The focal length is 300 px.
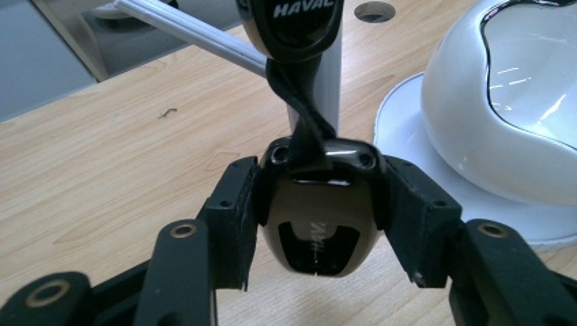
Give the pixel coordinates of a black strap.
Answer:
[304, 116]

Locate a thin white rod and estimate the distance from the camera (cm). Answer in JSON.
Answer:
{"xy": [189, 31], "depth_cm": 9.1}

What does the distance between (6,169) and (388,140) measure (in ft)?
1.12

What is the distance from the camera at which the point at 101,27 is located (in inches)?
63.81

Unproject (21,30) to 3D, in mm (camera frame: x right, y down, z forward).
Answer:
(-889, -442, 977)

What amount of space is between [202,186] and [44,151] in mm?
171

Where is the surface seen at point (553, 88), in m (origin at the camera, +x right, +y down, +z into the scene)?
(0.186, -0.052, 0.206)

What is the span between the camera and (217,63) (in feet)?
1.09

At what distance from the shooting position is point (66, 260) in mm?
215

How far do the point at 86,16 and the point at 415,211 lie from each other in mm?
2166

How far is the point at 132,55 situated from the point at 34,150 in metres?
1.37

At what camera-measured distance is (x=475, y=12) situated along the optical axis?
0.15 meters

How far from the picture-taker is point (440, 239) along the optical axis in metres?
0.07

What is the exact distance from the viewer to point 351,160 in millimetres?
90

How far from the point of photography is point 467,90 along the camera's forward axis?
0.15 metres

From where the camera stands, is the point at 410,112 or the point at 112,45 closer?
the point at 410,112

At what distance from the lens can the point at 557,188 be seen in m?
0.14

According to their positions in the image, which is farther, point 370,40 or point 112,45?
point 112,45

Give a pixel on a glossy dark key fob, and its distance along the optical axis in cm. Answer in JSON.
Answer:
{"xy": [316, 235], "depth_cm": 10.0}
